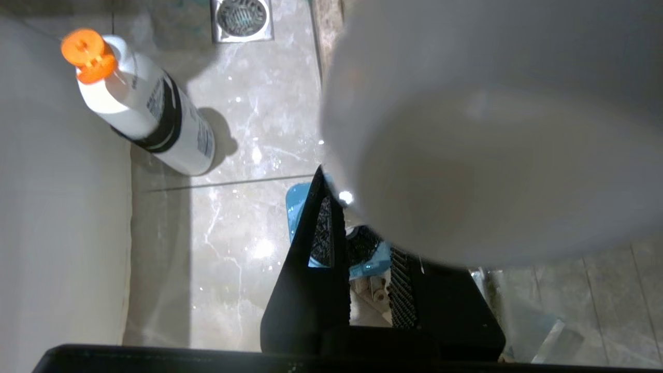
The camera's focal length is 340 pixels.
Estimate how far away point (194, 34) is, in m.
0.55
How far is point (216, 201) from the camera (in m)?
0.51
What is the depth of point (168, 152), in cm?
38.9
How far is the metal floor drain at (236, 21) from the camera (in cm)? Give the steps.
True size ~ 9.8 cm
Edge pixels: (212, 21), (271, 21)
Apparent size = 271 - 212 = 59 px
Distance = focal length * true size / apparent size = 340 * 9.8 / 59 = 56.5 cm
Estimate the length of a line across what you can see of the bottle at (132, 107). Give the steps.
True size ~ 7.6 cm
Edge pixels: (114, 129), (163, 71)
Apparent size = sqrt((163 - 114)**2 + (129 - 71)**2) = 76 px
